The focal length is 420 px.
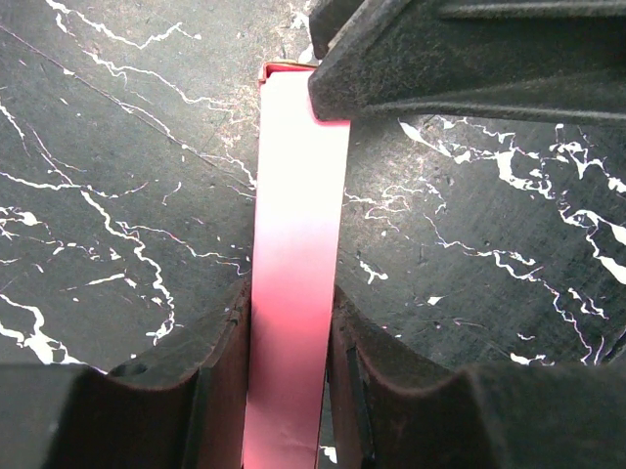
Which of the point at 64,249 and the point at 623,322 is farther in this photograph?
the point at 623,322

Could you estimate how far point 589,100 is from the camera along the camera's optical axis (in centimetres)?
9.2

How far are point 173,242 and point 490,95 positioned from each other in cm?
14.9

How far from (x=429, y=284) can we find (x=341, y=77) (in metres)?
0.14

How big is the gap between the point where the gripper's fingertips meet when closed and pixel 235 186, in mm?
67

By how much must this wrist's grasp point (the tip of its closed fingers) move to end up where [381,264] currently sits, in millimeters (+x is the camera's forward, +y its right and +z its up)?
(58, 42, 5)

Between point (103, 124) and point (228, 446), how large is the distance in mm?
156

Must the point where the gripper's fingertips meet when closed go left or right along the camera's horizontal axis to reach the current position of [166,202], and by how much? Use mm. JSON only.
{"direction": "left", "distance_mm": 59}

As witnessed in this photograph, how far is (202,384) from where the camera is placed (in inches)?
2.55

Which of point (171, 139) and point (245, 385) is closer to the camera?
point (245, 385)

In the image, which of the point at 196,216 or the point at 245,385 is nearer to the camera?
the point at 245,385

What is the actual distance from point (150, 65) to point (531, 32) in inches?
6.08

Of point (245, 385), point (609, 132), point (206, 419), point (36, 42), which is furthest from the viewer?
point (609, 132)

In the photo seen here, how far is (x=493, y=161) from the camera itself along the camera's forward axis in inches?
8.02

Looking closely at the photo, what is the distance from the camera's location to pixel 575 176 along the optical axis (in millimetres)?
208

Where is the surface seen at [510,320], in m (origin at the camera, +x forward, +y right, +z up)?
(0.218, 0.100, -0.044)

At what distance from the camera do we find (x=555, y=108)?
93 millimetres

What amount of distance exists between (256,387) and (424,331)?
117 millimetres

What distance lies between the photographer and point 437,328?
21.5 centimetres

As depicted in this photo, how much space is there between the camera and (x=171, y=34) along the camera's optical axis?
0.18 meters

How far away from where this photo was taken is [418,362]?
79 millimetres

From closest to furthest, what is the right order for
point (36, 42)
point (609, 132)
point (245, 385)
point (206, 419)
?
point (206, 419) < point (245, 385) < point (36, 42) < point (609, 132)

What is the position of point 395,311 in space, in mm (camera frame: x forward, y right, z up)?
(212, 41, -38)

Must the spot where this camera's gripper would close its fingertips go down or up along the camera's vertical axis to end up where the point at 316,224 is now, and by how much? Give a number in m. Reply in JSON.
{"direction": "up", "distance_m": 0.022}

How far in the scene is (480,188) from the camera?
205 millimetres

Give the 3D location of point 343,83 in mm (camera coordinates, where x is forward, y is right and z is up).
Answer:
(97, 7, 34)

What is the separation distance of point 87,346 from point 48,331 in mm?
20
